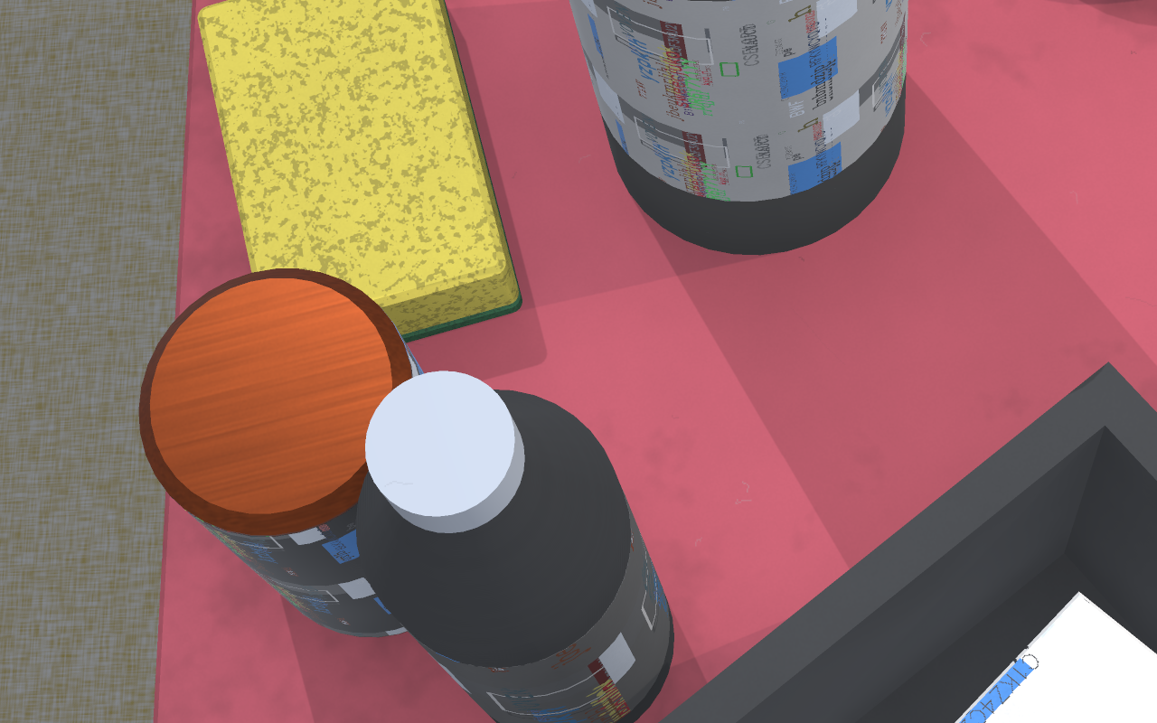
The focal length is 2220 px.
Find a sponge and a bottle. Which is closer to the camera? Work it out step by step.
Sponge: pixel (361, 154), depth ≈ 63.3 cm
Bottle: pixel (512, 553), depth ≈ 46.0 cm
Comparison: 46.0 < 63.3
Closer to the camera: bottle
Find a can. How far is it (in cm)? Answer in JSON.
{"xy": [278, 430], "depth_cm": 51.4}
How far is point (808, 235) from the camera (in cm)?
63.6
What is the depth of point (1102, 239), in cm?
63.2
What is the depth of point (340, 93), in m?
0.640
